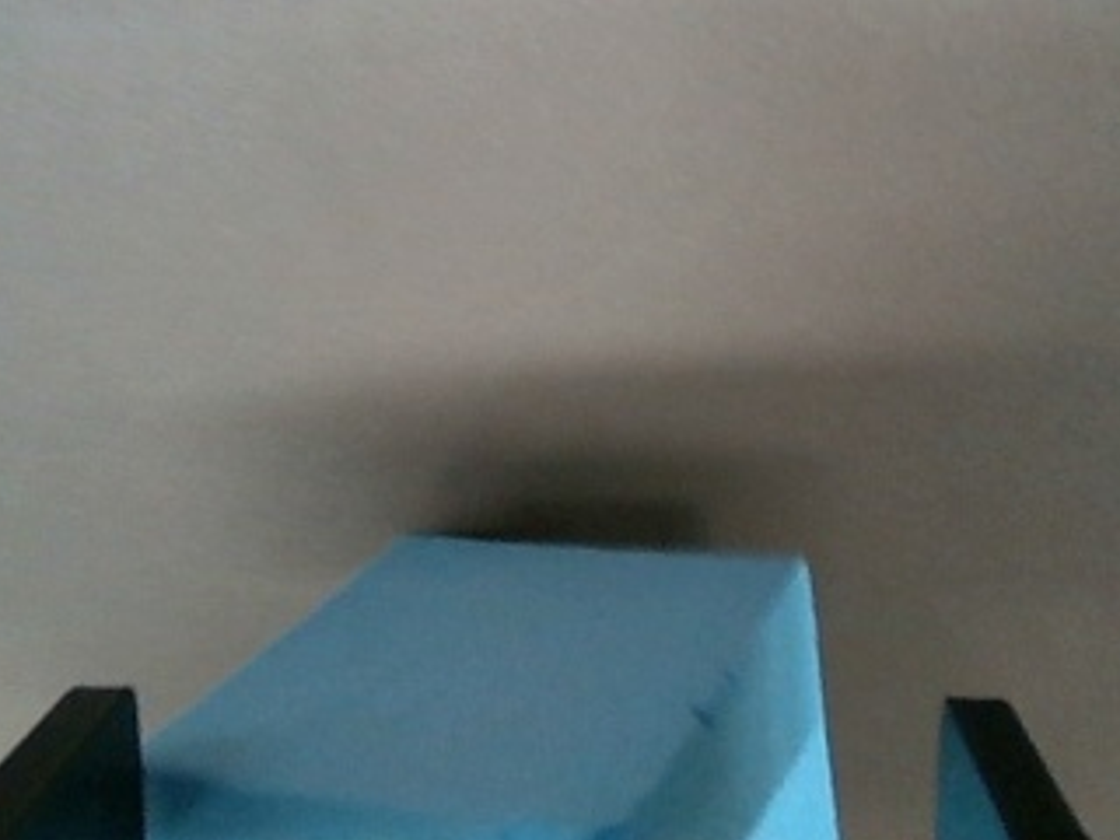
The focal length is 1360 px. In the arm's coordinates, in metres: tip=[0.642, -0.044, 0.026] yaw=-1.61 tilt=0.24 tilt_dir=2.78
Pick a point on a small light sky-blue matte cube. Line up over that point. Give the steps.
Small light sky-blue matte cube: at (512, 827)
Going straight down, the gripper lands at: (541, 776)
Offset right in the image ≈ 0.003 m
Offset up in the image ≈ 0.022 m (as if seen from straight overhead; perspective puts the point's pixel below the landing spot)
Image right, in the arm's axes = (cos(yaw), sin(yaw)) = (cos(-1.61), sin(-1.61)) = (-0.039, -0.999)
Image up, in the arm's axes = (-sin(yaw), cos(yaw)) = (0.999, -0.039)
Move = offset right × image right + offset up × image up = 0.003 × (-0.039, -0.999) + 0.022 × (0.999, -0.039) = (0.022, -0.004) m
Target = tip + move = (0.642, -0.044) + (0.022, -0.004) = (0.664, -0.048) m
Length of the move = √(0.022² + (-0.004)²) = 0.022 m
Lined up before moving (within 0.02 m)? 0.022 ≥ 0.02, so no
